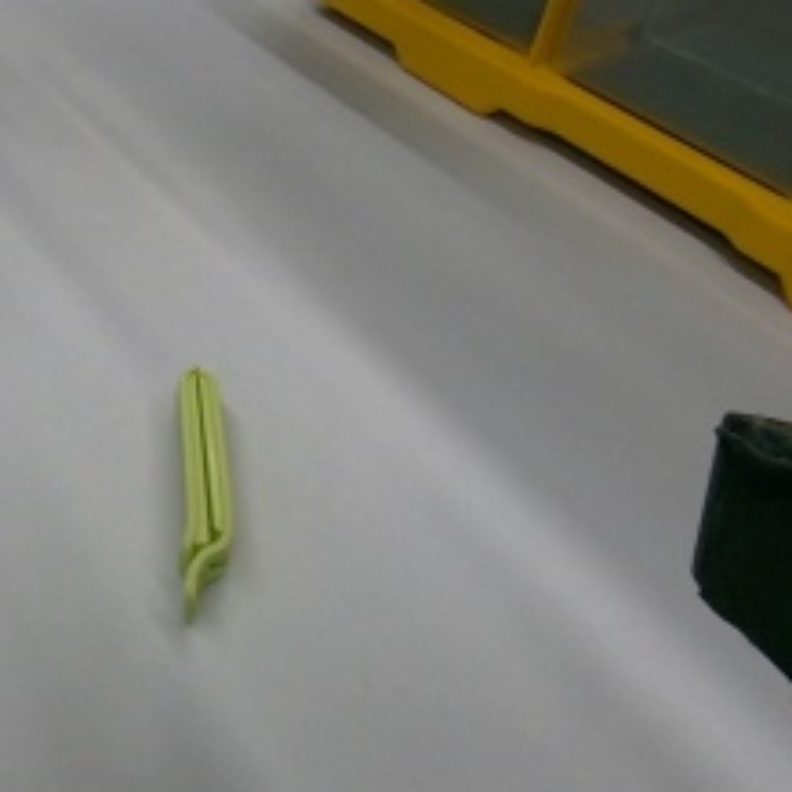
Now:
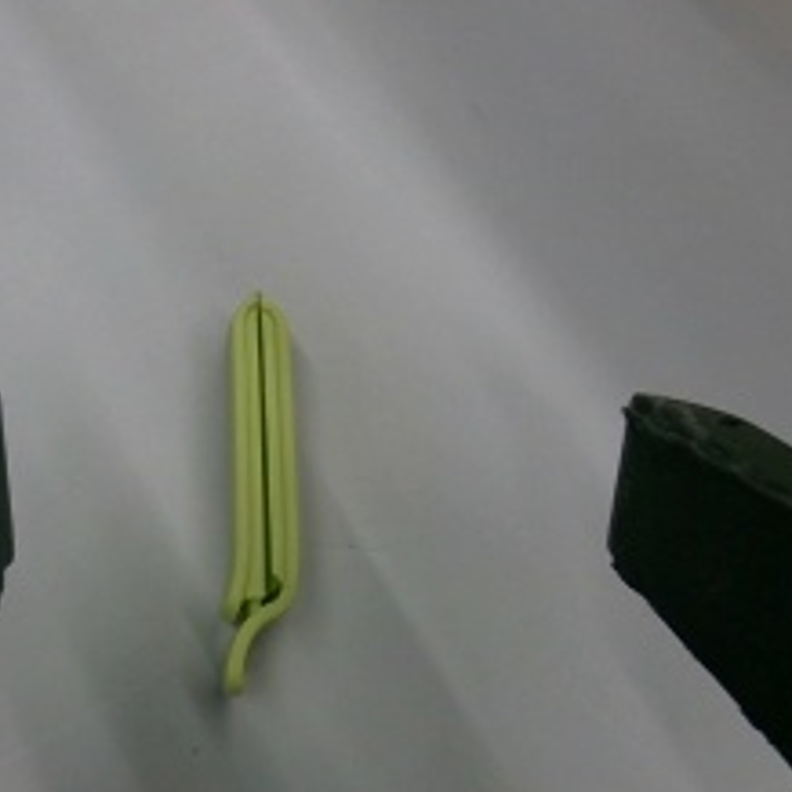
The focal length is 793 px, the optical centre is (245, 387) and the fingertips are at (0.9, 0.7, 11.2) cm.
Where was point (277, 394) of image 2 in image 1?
[212, 419]
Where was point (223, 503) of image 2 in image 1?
[177, 497]
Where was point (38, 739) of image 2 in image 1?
[19, 677]
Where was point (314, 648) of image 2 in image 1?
[255, 594]
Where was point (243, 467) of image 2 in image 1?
[190, 465]
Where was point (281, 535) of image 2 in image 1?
[220, 502]
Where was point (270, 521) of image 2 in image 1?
[211, 494]
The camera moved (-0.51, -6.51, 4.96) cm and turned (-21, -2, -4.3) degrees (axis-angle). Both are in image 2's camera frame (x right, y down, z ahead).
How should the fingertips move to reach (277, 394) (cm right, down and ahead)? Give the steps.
Same point in image 1: (212, 419)
Lens distortion: small
With the camera's turn undone = (212, 419) rotated by (21, 2, 4.3) degrees = (248, 117)
Parallax in y = 117 − 394 = -277 px
Pixels from centre = 117 − 387 = -270 px
Depth = (focal length × move down − pixels from centre × move ahead) / parallax = (793 × (-6.51) − (-270) × 4.96) / (-277) = (-5162.43 − (-1339.2)) / (-277) = -3823.23 / (-277) = 13.8 cm
Right of the camera = (x − centre x) × depth / focal length = (277 − 245) × 13.8 / 793 = 0.6 cm
Down from the camera = (y − centre y) × depth / focal length = (394 − 387) × 13.8 / 793 = 0.1 cm
From the fingertips = (right, down, depth) − fingertips = (0.6, 0.1, 13.8) − (0.9, 0.7, 11.2) = (-0.3, -0.6, 2.6) cm
If I closed now, would that point be between the fingertips? no
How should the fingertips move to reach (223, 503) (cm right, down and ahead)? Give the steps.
Same point in image 1: (177, 497)
Lens distortion: small
With the camera's turn undone = (177, 497) rotated by (21, 2, 4.3) degrees = (207, 198)
Parallax in y = 198 − 503 = -305 px
Pixels from centre = 198 − 387 = -189 px
Depth = (focal length × move down − pixels from centre × move ahead) / parallax = (793 × (-6.51) − (-189) × 4.96) / (-305) = (-5162.43 − (-937.44)) / (-305) = -4224.99 / (-305) = 13.9 cm
Right of the camera = (x − centre x) × depth / focal length = (223 − 245) × 13.9 / 793 = -0.4 cm
Down from the camera = (y − centre y) × depth / focal length = (503 − 387) × 13.9 / 793 = 2.0 cm
From the fingertips = (right, down, depth) − fingertips = (-0.4, 2.0, 13.9) − (0.9, 0.7, 11.2) = (-1.3, 1.3, 2.7) cm
If I closed now, would that point be between the fingertips? no
